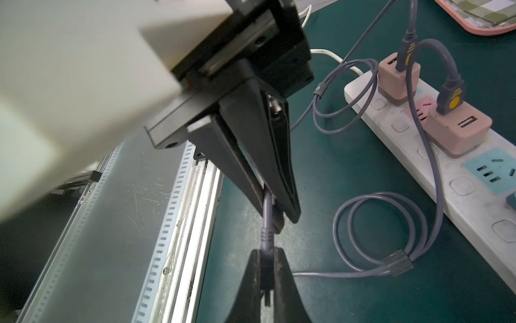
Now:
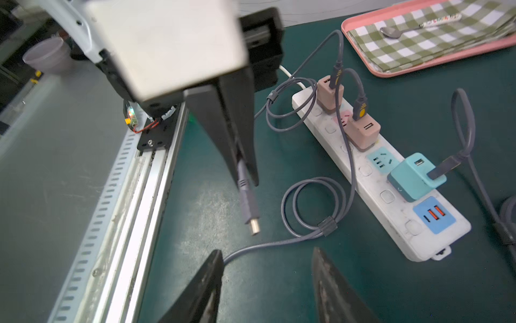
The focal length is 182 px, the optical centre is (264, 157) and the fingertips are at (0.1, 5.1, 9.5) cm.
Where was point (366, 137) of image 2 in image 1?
[463, 139]
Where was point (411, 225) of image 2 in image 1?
out of view
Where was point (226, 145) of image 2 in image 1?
[245, 180]
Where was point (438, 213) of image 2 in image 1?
out of view
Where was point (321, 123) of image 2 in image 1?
[385, 118]
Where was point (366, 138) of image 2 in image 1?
[463, 140]
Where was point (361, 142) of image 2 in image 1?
[454, 145]
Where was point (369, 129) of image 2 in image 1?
[468, 127]
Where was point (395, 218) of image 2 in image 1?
out of view
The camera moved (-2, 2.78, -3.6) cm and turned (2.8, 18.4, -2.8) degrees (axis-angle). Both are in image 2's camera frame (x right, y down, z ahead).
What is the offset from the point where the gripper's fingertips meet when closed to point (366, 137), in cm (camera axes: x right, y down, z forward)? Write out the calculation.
In image 1: (463, 139)
Lens distortion: small
Corrected for the turn = (463, 139) rotated by (-2.8, -18.4, 2.8) degrees = (366, 157)
Shift in y = 157 − 137 = 20 px
Pixels from centre = 157 − 157 = 0 px
Depth = (focal length × move down − pixels from centre × move ahead) ÷ shift = (182 × 2.78 − 0 × (-3.6)) ÷ 20 = (505.96 − 0) ÷ 20 = 505.96 ÷ 20 = 25.3 cm
Right of the camera ≈ 14.2 cm
Down from the camera ≈ -2.6 cm
Offset = (right, down, depth) − fingertips = (14.2, -2.6, 25.3) − (0.1, 5.1, 9.5) = (14.1, -7.7, 15.8) cm
Would closing now pinch that exact spot? no
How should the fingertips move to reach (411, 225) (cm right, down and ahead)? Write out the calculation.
In image 1: out of view, so can't triangulate
Depth ≈ 22.6 cm
Right of the camera ≈ 18.3 cm
Down from the camera ≈ 7.9 cm
Offset = (right, down, depth) − fingertips = (18.3, 7.9, 22.6) − (0.1, 5.1, 9.5) = (18.2, 2.8, 13.1) cm
Would closing now pinch that exact spot? no
